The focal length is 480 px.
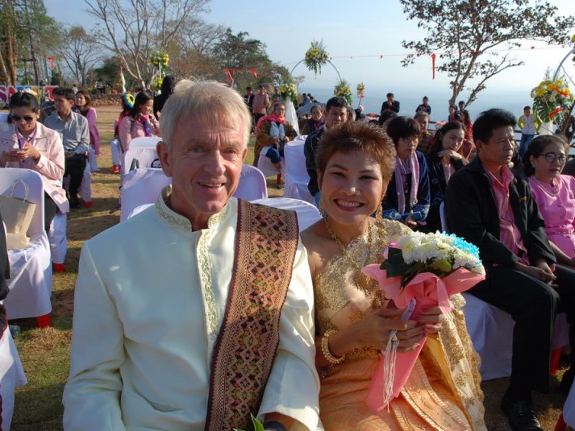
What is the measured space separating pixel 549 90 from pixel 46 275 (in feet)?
20.3

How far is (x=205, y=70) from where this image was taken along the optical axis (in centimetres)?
4048

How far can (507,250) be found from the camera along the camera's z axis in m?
3.12

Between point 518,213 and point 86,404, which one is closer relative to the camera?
point 86,404

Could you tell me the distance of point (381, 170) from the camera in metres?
2.15

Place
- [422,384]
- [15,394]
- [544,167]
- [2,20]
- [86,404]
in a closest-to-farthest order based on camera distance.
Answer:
[86,404], [422,384], [15,394], [544,167], [2,20]

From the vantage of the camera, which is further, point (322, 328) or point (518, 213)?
point (518, 213)

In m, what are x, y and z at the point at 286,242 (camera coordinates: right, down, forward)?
(0.00, 0.11, 1.93)

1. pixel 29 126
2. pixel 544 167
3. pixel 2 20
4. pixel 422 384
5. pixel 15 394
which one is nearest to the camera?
pixel 422 384

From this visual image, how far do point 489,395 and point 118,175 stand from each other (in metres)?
8.77

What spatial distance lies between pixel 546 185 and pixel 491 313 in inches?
53.6

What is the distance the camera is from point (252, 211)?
1.99 metres

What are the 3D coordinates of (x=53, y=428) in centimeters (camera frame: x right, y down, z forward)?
(-132, 121, 276)

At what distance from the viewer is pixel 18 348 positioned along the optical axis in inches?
141

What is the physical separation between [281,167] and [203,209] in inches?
294

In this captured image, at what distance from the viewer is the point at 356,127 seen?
7.02ft

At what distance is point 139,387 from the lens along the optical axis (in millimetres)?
1669

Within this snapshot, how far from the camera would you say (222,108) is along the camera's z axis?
1.66 meters

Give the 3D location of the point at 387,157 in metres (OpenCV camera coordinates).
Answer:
(0.45, -0.26, 2.17)

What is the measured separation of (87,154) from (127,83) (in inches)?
1550

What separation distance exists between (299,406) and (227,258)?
0.58 metres

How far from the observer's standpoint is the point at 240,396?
167 centimetres
